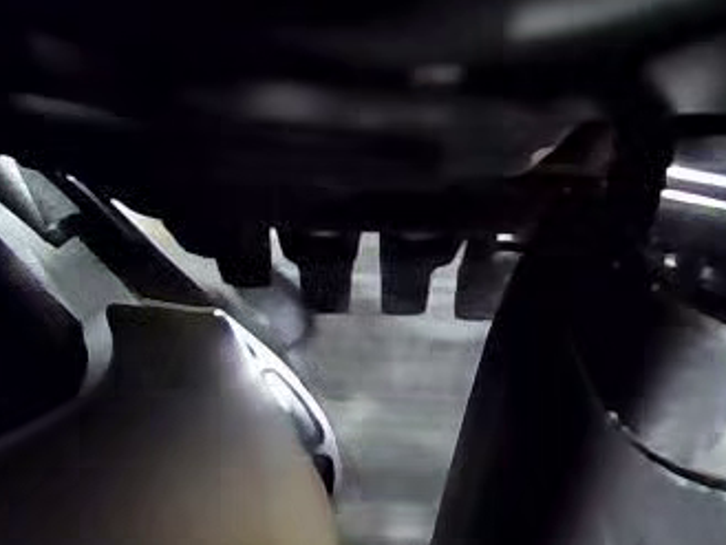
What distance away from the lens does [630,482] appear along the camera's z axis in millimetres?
47

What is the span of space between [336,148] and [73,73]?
2.0cm

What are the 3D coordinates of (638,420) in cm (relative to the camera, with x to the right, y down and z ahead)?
(2.0, 1.1, 4.7)

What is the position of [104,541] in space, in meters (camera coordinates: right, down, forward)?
(-0.028, 0.029, 0.068)

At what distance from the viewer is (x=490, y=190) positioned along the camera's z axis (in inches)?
2.74

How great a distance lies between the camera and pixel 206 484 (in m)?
0.080

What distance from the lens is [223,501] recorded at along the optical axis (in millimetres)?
81

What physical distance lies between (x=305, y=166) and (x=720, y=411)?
3.8cm

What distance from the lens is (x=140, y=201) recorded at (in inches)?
2.90

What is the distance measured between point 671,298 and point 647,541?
1.8cm

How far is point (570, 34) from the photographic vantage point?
46 mm

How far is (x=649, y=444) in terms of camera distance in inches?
1.82

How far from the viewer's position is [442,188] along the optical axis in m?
0.065

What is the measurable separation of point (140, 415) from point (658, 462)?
0.062 m

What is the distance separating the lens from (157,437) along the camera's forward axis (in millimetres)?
81

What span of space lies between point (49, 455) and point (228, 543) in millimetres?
23

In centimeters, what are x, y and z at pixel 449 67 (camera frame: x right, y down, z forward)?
(0.6, -1.4, 4.9)

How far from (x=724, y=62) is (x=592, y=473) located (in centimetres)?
3.0
